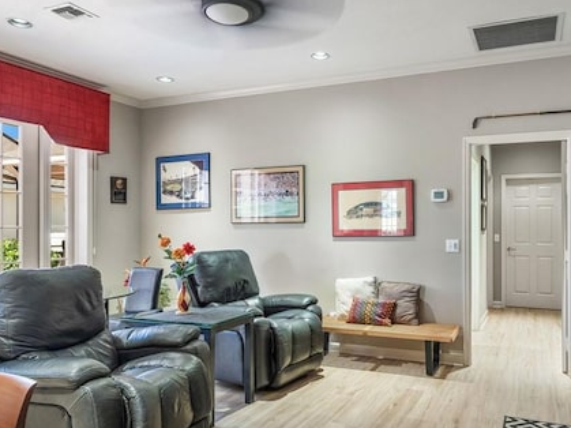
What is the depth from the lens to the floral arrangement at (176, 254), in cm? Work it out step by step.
Edges: (168, 236), (169, 277)
Actual size parallel to the image plane ≈ 29.0 cm
Apparent size = √((169 − 168)² + (277 − 236)²) = 41 px
Focal length ≈ 480 px
Depth = focal length × actual size / apparent size = 480 × 29.0 / 41 = 339.5 cm
